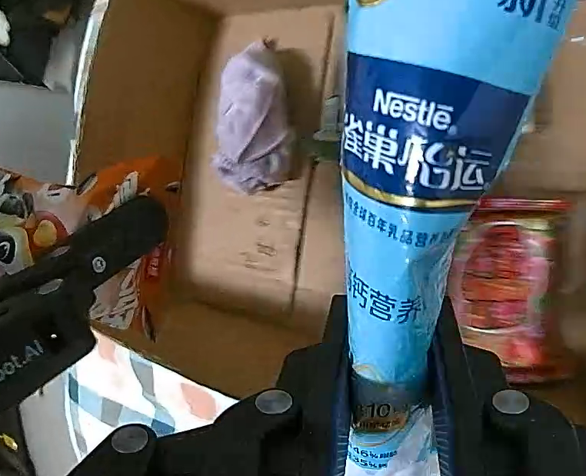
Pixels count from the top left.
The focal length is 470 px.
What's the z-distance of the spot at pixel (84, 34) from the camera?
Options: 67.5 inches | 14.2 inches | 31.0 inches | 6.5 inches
67.5 inches

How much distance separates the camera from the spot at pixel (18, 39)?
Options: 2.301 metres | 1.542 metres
1.542 metres

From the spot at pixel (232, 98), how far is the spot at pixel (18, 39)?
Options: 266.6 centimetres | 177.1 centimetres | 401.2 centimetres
177.1 centimetres

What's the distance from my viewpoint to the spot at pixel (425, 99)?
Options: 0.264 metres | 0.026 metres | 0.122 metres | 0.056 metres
0.056 metres

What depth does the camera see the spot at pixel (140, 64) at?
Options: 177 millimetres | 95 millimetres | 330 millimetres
330 millimetres

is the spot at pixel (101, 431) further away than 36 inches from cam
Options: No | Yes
No

